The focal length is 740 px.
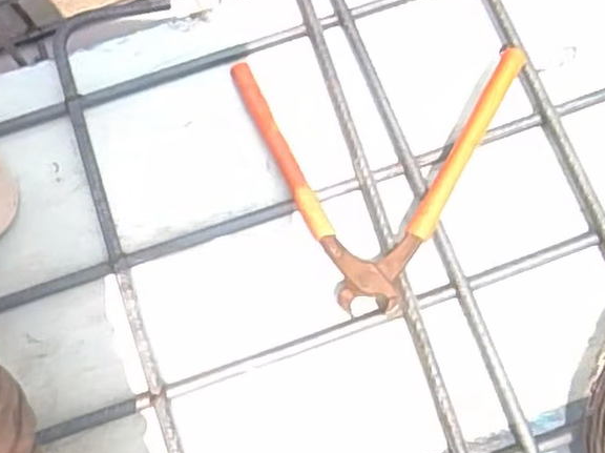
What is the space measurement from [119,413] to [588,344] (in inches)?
13.04

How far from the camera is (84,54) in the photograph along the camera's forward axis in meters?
0.588

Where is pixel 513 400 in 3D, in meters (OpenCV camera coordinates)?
(0.140, 0.116, 0.503)

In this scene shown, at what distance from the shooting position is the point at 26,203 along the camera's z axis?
1.823ft

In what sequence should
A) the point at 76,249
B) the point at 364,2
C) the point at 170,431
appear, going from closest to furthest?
the point at 170,431
the point at 76,249
the point at 364,2

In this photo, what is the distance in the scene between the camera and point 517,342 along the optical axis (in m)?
0.529

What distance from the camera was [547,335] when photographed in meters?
0.531

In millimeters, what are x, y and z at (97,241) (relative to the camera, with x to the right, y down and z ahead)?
(-153, 11, 545)

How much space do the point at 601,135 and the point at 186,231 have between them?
0.329 meters

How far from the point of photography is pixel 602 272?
1.768 ft

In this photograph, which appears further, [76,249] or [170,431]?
[76,249]

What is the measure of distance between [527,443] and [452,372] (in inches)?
2.56

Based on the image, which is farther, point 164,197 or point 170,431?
point 164,197

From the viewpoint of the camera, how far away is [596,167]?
23.15 inches

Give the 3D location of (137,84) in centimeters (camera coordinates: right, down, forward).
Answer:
(-13.1, -11.3, 57.8)

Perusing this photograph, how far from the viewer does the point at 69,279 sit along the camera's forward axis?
0.535 m

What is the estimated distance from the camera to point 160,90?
0.579 metres

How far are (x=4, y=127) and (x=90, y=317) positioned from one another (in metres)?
0.165

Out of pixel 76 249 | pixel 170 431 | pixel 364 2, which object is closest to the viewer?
pixel 170 431

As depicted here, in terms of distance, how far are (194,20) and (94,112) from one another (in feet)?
0.371

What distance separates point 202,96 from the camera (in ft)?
1.886
